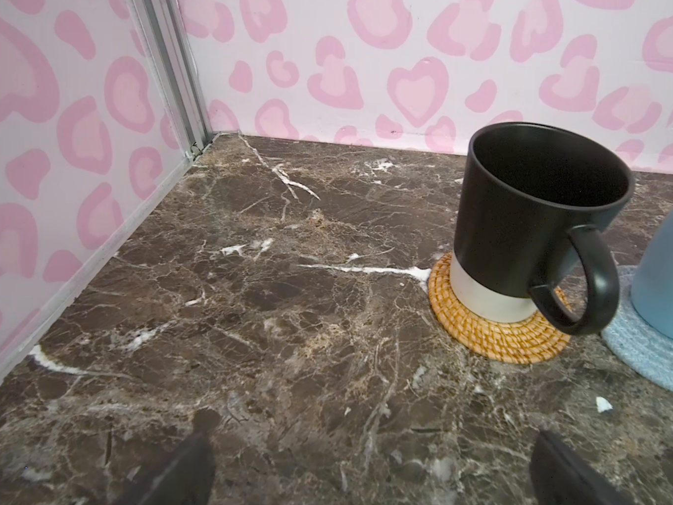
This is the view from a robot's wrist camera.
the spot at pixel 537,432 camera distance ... 7.1 inches.
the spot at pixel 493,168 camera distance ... 8.5 inches.
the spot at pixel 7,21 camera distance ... 10.8 inches.
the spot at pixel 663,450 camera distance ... 6.6 inches.
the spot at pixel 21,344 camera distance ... 11.8 inches.
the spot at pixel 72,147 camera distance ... 13.1 inches.
